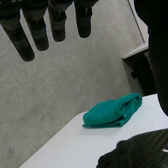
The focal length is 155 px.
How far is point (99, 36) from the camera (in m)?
1.40
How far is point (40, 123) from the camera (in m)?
0.75
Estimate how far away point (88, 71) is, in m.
1.16
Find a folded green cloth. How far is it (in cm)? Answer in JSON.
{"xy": [114, 112], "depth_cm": 54.0}
